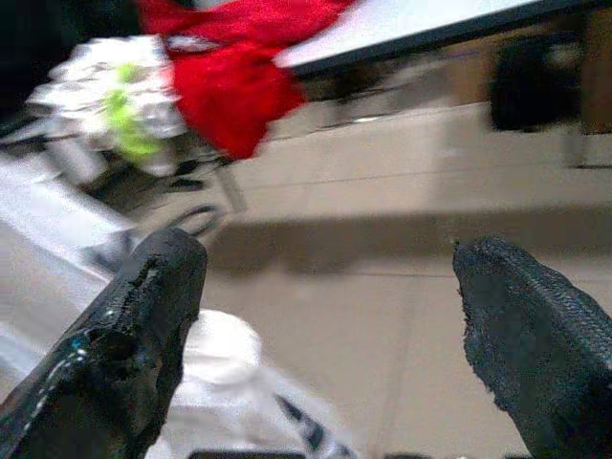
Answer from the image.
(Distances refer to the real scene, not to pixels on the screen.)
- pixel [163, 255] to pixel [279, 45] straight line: 72 cm
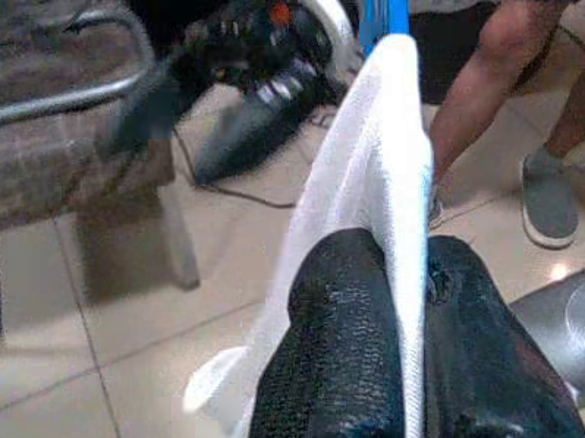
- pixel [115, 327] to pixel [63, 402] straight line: 15 cm
